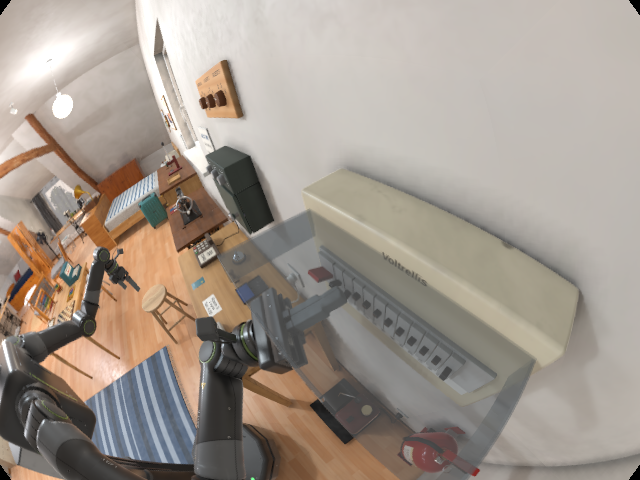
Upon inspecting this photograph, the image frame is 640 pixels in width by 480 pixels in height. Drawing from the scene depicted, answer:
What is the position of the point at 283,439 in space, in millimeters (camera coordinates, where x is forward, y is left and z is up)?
(1120, 234, -1281)

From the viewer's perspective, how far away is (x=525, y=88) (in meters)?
0.091

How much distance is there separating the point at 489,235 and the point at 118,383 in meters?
2.879

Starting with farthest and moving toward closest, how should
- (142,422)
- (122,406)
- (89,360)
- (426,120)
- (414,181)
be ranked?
(89,360), (122,406), (142,422), (414,181), (426,120)

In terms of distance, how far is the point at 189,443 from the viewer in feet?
3.527

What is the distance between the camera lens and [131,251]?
3059mm

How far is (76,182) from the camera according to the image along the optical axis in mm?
3579

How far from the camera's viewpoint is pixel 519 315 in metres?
0.119

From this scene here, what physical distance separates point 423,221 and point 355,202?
75 millimetres

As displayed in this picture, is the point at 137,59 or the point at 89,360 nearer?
the point at 89,360

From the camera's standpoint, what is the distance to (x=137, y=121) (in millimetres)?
3902

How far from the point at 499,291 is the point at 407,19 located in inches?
8.92

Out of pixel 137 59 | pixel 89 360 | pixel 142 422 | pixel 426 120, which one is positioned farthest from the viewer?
pixel 137 59

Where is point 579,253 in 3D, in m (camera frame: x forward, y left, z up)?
(0.106, -0.209, -0.011)

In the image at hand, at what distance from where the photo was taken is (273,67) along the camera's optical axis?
294 mm

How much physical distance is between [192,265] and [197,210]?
71.9cm

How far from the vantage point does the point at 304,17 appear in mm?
189

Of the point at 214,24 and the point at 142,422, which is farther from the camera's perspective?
the point at 142,422

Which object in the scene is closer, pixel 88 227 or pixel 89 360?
pixel 89 360

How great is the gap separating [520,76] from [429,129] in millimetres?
99

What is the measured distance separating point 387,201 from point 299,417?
1.566 m

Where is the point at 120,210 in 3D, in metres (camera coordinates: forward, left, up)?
(3.182, 3.624, 0.536)

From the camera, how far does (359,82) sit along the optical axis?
0.206 meters
